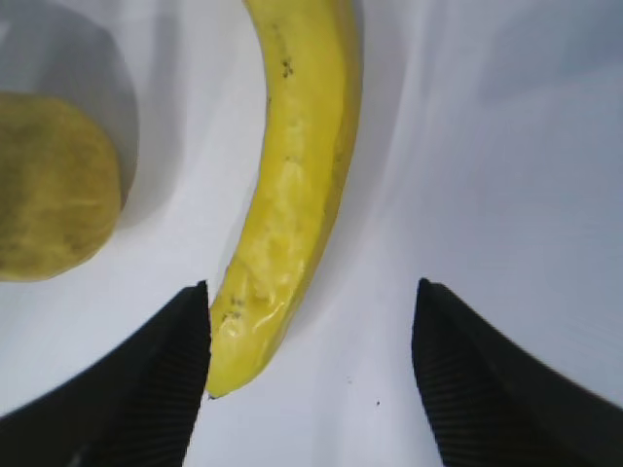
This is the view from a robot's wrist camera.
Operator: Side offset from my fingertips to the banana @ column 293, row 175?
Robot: left by 0.4 centimetres
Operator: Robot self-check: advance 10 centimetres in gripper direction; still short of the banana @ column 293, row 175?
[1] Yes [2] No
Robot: [2] No
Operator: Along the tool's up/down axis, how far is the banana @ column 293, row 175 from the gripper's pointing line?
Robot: up by 1.6 centimetres
